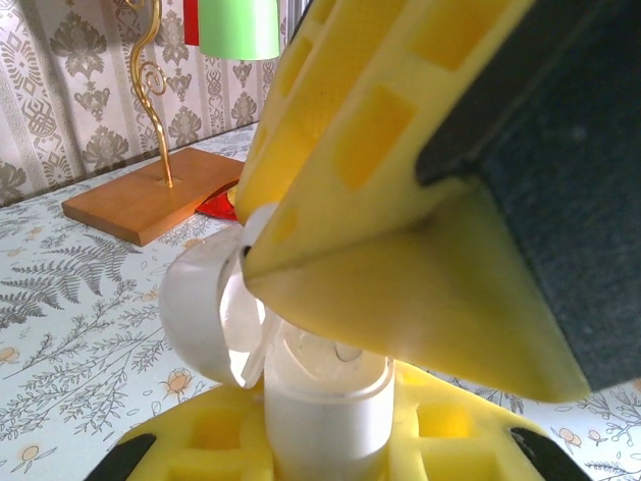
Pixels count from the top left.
### How far is the white charging case seen at (326, 404) from where the picture was taken in inches? Answer in JSON.
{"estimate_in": 2.1}

### From the white charging case seen at (326, 404), how far is the spot at (4, 183) in inches? Answer in JSON.
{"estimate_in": 22.6}

### Estimate the distance that separates the spot at (92, 67) and the spot at (409, 345). Report lengths in inches. Answer in JSON.
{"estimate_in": 23.9}

### What's the distance from my viewpoint to the spot at (222, 437) in inches? Answer in JSON.
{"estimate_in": 2.7}

### The spot at (40, 274) is how far from the camera in inches? Answer in JSON.
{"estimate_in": 14.7}

### If you measured from the camera, would the spot at (92, 67) or the spot at (180, 96) be closer? Answer in JSON.
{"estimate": "spot at (92, 67)"}

### Based on this photo, what's the distance between the spot at (40, 274) and the spot at (180, 96) in inches? Answer in JSON.
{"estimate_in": 14.8}

### Depth reading at the spot at (409, 345) in inches? Answer in JSON.
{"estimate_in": 1.6}

